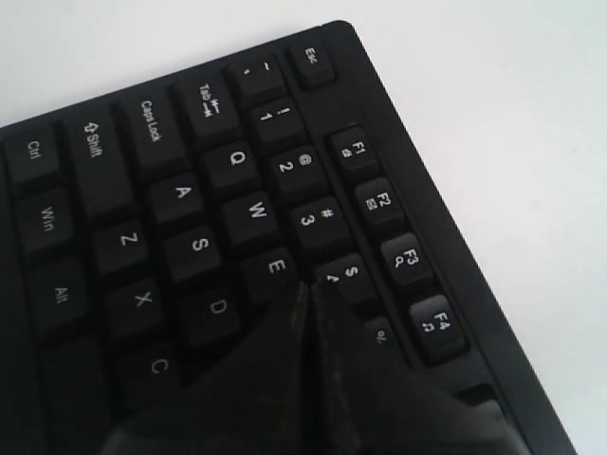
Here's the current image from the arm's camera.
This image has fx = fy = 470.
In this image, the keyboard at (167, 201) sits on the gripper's left.
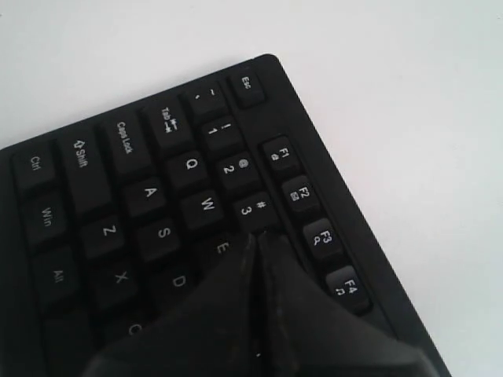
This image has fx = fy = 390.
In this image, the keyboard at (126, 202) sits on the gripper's left.
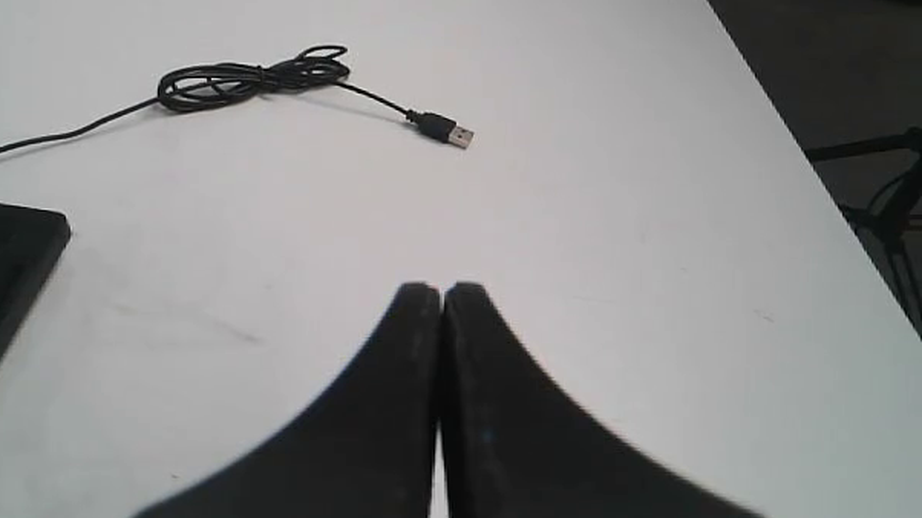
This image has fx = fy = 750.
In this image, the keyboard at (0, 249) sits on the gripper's left.
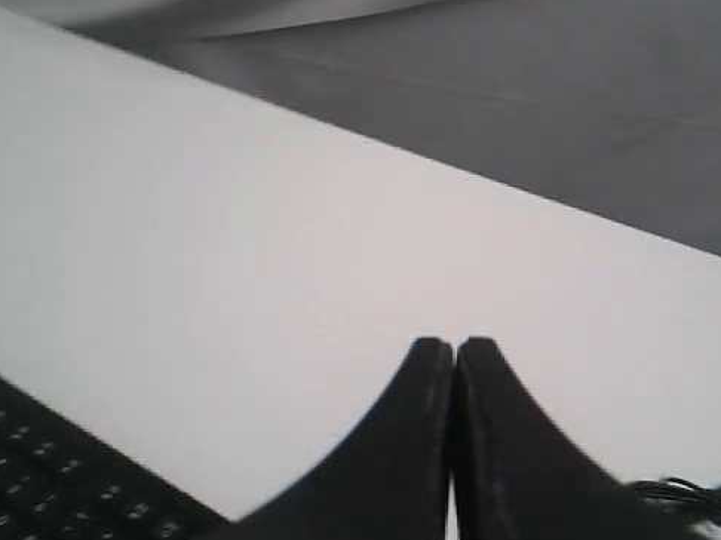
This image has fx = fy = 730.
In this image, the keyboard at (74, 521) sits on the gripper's left.
